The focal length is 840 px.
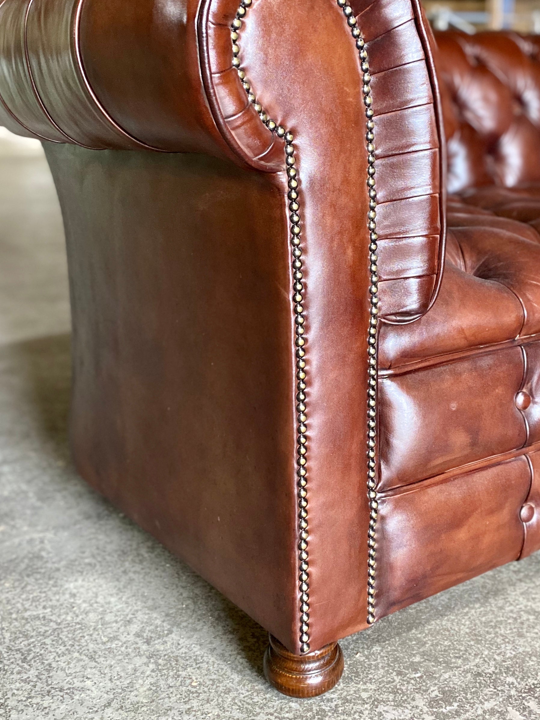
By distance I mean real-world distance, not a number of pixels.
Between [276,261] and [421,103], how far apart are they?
23 cm

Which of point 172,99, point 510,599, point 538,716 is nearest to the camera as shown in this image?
point 172,99

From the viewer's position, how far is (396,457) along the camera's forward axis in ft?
3.09

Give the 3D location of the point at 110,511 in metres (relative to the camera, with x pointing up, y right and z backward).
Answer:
(-0.25, -0.26, -1.46)

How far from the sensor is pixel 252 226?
0.84 metres

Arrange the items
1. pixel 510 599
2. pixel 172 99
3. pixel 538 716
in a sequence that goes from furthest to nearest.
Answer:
pixel 510 599 > pixel 538 716 > pixel 172 99

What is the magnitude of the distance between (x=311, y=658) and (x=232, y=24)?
67 cm

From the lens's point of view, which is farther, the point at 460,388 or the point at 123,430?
the point at 123,430

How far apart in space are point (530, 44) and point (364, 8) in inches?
49.9

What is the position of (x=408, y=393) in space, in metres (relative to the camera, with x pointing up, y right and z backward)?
(-0.04, 0.15, -0.94)

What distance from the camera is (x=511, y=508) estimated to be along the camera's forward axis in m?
1.05

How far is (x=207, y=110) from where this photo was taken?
0.74 metres

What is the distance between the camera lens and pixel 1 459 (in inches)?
66.0

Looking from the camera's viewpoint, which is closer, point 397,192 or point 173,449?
point 397,192

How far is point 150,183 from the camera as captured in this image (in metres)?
1.01

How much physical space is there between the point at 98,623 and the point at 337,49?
0.79 m

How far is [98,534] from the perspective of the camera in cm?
138

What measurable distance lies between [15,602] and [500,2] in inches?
158

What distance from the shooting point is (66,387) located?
6.76ft

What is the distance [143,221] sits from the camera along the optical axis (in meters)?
1.05

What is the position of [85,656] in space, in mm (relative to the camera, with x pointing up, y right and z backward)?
(-358, -223, -1080)

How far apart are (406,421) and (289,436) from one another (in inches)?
5.8
